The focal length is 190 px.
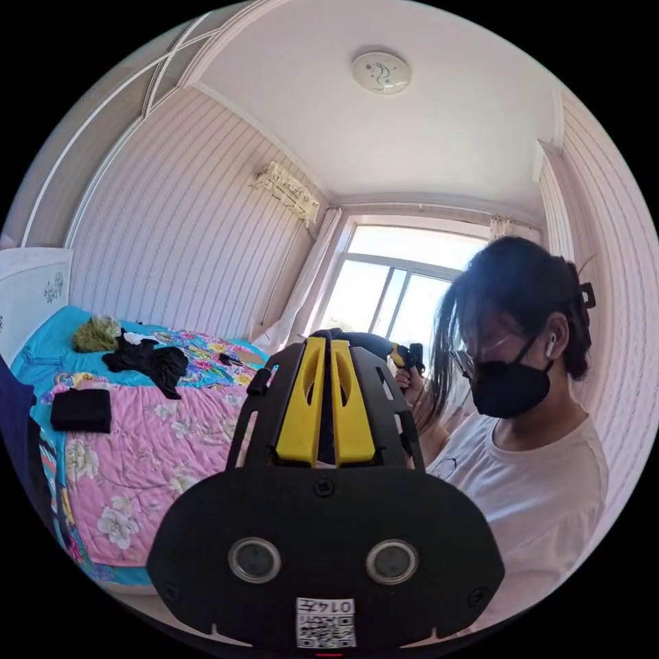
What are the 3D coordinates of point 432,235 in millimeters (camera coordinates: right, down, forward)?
(1599, -1598, 2597)

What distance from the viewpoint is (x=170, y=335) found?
1.577m

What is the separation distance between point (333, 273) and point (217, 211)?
77.28 inches

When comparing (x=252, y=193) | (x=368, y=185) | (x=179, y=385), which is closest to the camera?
(x=179, y=385)

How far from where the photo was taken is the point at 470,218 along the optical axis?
206.2cm

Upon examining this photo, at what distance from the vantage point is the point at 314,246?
2.982m

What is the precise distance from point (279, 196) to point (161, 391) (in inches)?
105.27

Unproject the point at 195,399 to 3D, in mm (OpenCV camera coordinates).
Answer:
(-839, 386, 980)

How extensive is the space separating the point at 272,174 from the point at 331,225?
1.301 m

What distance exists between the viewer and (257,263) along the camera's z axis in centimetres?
246.5

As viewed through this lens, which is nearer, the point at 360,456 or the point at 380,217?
the point at 360,456

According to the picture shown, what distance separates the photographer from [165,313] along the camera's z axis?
1.707 m

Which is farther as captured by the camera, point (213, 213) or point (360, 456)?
point (213, 213)

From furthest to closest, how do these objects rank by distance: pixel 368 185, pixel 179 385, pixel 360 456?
pixel 368 185
pixel 179 385
pixel 360 456

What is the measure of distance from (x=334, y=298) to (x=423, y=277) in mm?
1403

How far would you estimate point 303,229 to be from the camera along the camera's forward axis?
9.254 feet

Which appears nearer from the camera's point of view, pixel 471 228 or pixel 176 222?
pixel 176 222

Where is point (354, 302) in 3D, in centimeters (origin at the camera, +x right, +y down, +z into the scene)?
(33.5, -51.4, 289.6)

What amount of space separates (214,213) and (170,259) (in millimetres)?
754

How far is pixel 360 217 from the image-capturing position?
118.09 inches

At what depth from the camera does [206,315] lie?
2.131 metres

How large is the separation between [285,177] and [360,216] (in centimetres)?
143.8

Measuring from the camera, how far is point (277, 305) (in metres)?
2.938
